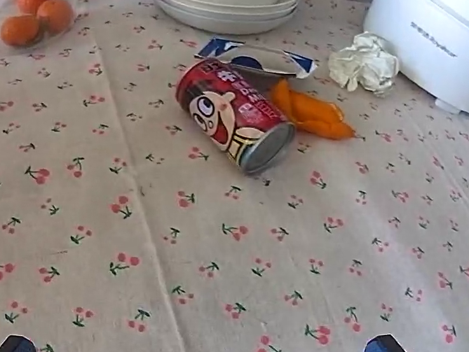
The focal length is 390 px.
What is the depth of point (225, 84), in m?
0.27
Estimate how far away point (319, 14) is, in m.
0.48
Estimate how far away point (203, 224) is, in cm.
26.0
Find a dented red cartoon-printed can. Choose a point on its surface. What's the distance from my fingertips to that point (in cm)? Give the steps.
Where the fingertips would meet: pixel (202, 328), depth ≈ 13.1 cm
Dented red cartoon-printed can: pixel (244, 123), depth ≈ 25.8 cm
Forward = object depth − fingertip depth = 25.8 − 13.1 = 12.7 cm
Right of the fingertips ≈ 2.8 cm
Down from the fingertips ≈ -10.5 cm
Straight-line distance = √(forward² + right² + down²) = √(12.7² + 2.8² + (-10.5)²) = 16.7 cm
